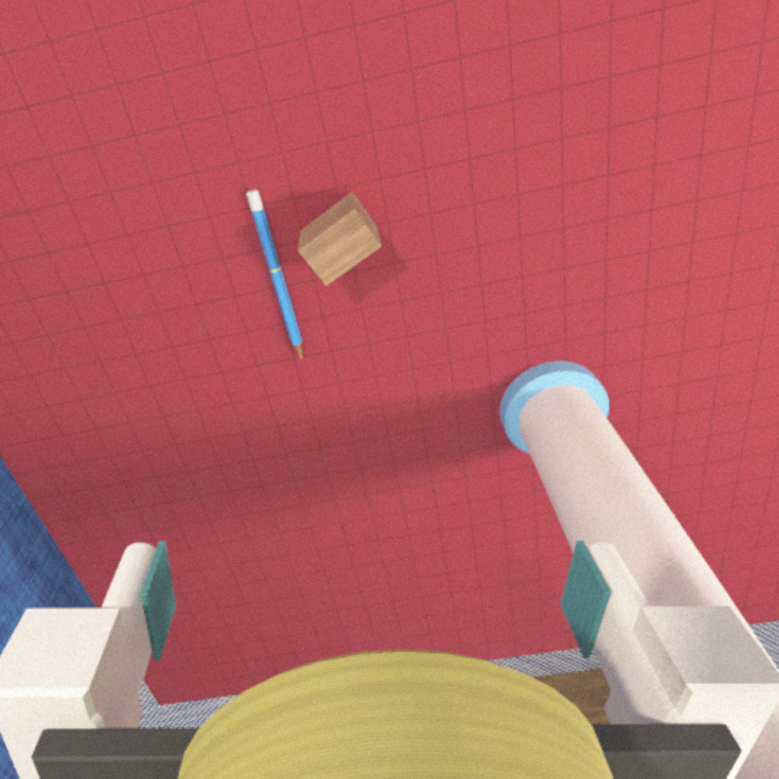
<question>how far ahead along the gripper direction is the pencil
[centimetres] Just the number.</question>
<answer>33.4</answer>
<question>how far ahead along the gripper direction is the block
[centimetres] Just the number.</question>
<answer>29.1</answer>
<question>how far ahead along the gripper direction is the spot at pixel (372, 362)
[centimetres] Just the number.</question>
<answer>34.6</answer>
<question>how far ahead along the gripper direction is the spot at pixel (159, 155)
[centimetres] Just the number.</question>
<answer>33.9</answer>
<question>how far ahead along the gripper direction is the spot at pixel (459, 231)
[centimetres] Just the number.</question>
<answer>34.0</answer>
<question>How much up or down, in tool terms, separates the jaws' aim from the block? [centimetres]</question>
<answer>up: 1.5</answer>
